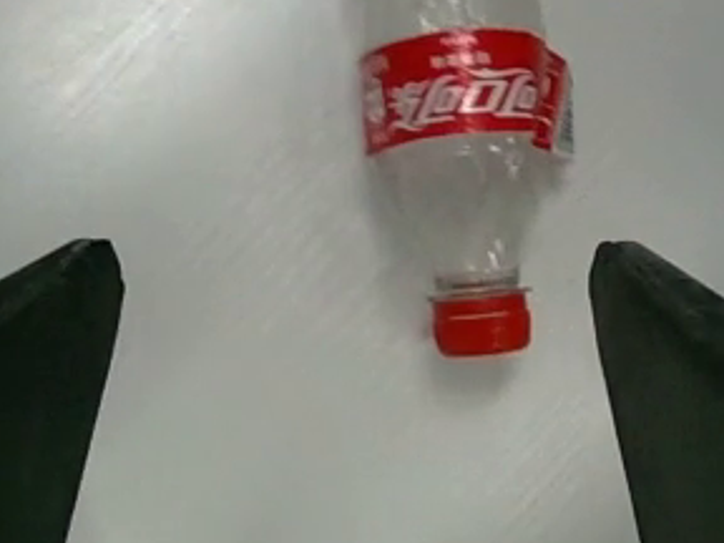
the red-labelled bottle at x=453, y=104–the point at x=609, y=199 distance:
9.1 centimetres
the point at x=94, y=255 observed depth:
14.4 centimetres
the red-labelled bottle at x=453, y=104 distance from viewpoint:
27.7 centimetres
the point at x=59, y=121 / the point at x=526, y=76 distance:
15.3 centimetres
the point at x=526, y=76 z-depth:
28.0 centimetres
distance camera to the point at x=400, y=295:
33.2 centimetres
depth at the point at x=614, y=167:
34.2 centimetres
the point at x=400, y=295 ↔ the point at x=94, y=255 distance:
19.5 centimetres
